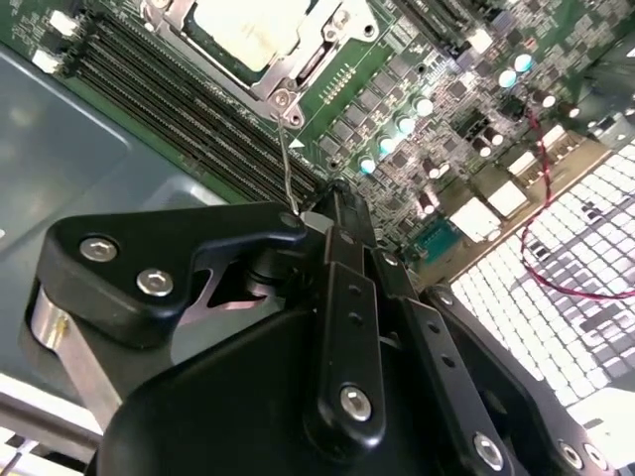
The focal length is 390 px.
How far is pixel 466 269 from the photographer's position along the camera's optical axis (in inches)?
8.37

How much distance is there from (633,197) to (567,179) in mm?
35

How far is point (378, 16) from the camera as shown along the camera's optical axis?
18.4 centimetres

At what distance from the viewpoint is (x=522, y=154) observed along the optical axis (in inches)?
7.99

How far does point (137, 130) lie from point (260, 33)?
0.279 feet

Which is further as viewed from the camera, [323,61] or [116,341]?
[323,61]

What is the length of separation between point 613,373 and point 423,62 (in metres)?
0.154

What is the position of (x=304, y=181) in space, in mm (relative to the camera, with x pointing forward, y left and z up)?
(225, 7, 30)

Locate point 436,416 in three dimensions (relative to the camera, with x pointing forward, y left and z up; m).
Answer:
(0.073, -0.022, -0.034)

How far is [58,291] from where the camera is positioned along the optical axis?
0.234 ft

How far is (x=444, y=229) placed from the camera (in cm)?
23.5

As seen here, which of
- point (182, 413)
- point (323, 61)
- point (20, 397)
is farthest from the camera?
point (323, 61)

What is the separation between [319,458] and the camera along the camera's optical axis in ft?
0.199

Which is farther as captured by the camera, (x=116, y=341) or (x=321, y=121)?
(x=321, y=121)

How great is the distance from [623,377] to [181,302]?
13.9 cm

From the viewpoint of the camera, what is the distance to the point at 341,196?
0.511ft

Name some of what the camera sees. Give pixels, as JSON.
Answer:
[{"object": "thin wire lever", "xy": [286, 160]}]

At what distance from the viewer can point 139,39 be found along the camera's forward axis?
18.7 cm
